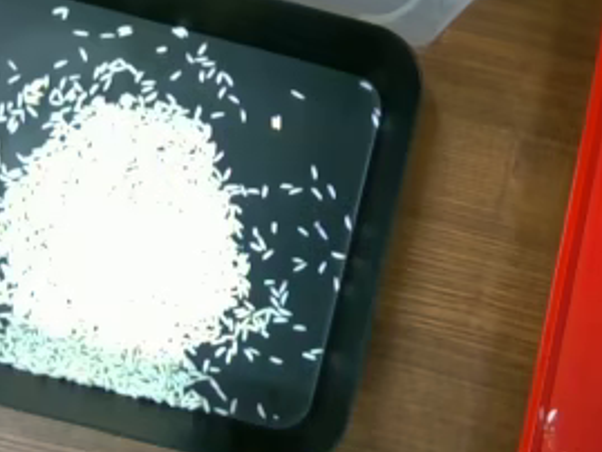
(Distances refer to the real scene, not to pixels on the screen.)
Estimate the distance that separates point column 222, row 372 and point column 594, row 287. Roughly is fine. Answer in a sentence.
Point column 594, row 287 lies at a distance from point column 222, row 372 of about 176 mm.
How far is point column 318, row 79 to point column 211, row 253? Roughly is fine. Answer in a sentence.
A string stretched from point column 318, row 79 to point column 211, row 253 would measure 96 mm.
Looking at this photo, what's the depth of point column 211, row 253? Roughly is fine. Answer in a sentence.
From the viewpoint of this photo, point column 211, row 253 is 330 mm away.
